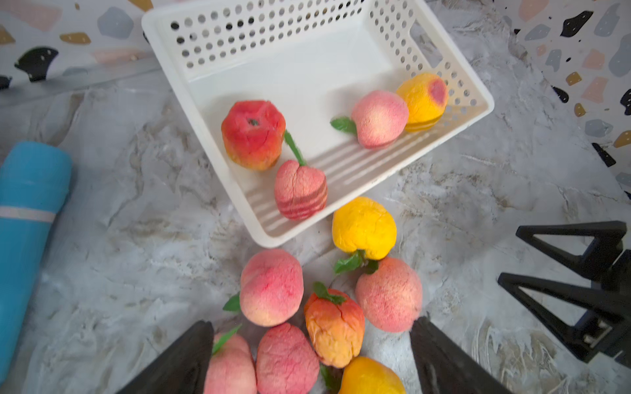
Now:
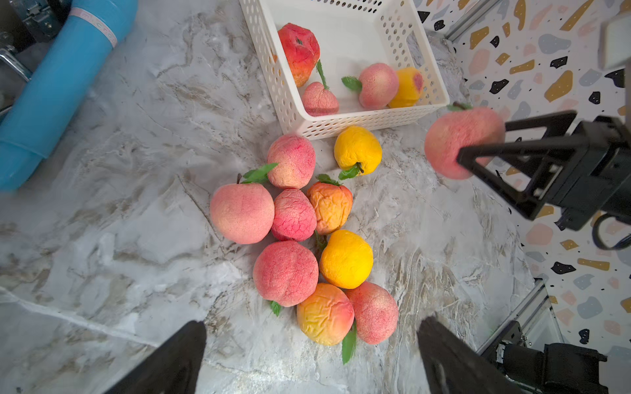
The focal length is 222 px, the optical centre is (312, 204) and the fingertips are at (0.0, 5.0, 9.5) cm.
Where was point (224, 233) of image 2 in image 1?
out of view
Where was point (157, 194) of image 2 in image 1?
[127, 371]
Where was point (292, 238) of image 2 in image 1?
out of view
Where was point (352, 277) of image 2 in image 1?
out of view
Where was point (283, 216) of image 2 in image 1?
[265, 387]
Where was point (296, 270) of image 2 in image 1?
out of view
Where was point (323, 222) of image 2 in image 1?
[327, 361]
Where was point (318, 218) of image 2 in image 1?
[319, 358]
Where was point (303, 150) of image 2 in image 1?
[274, 286]
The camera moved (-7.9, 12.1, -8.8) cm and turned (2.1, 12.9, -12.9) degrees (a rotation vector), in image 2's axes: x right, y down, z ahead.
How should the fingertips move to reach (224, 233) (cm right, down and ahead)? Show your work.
Match in image 1: out of view, so can't triangulate
Estimated depth ≈ 23.5 cm
Right of the camera ≈ -9.3 cm
Down from the camera ≈ 2.8 cm
From the fingertips = (right, down, depth) − fingertips = (-9.3, 2.8, 23.5) − (0.0, 5.0, 9.5) = (-9.3, -2.2, 14.0) cm
Is that point where the fingertips would close? no
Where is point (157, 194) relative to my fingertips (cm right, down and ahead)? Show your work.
Match in image 1: (127, 371)
Lens distortion: small
Corrected for the turn = (127, 371) rotated by (-2.1, -12.9, 12.9) degrees = (-39, 369)
Shift in x = -39 − 157 = -196 px
Pixels from centre = -39 − 312 = -351 px
Depth = (focal length × move right − pixels from centre × move ahead) / shift = (222 × (-7.9) − (-351) × (-8.8)) / (-196) = (-1753.8 − 3088.8) / (-196) = -4842.6 / (-196) = 24.7 cm
Right of the camera = (x − centre x) × depth / focal length = (157 − 312) × 24.7 / 222 = -17.2 cm
Down from the camera = (y − centre y) × depth / focal length = (194 − 204) × 24.7 / 222 = -1.1 cm
From the fingertips = (right, down, depth) − fingertips = (-17.2, -1.1, 24.7) − (0.0, 5.0, 9.5) = (-17.2, -6.1, 15.2) cm
Is that point where the fingertips would close? no
